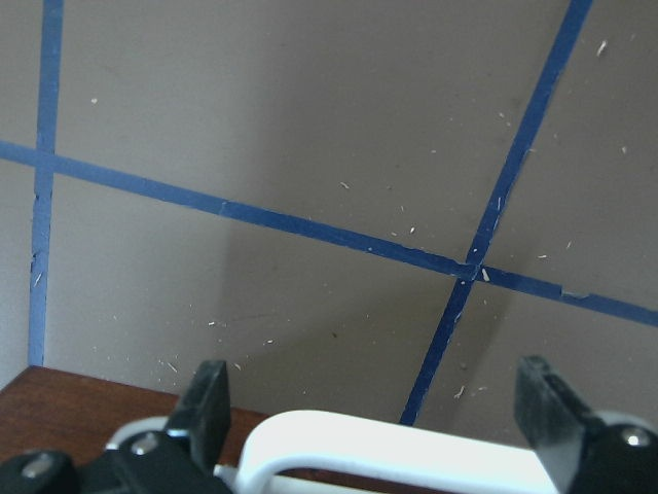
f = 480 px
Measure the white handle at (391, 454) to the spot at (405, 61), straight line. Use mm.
175 mm
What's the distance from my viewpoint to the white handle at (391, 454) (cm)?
15.9 cm
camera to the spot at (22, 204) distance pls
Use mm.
266 mm
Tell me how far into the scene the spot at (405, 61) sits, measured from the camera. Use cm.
23.2 cm
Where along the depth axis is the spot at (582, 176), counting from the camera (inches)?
9.8 in
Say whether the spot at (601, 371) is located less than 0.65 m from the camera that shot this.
Yes
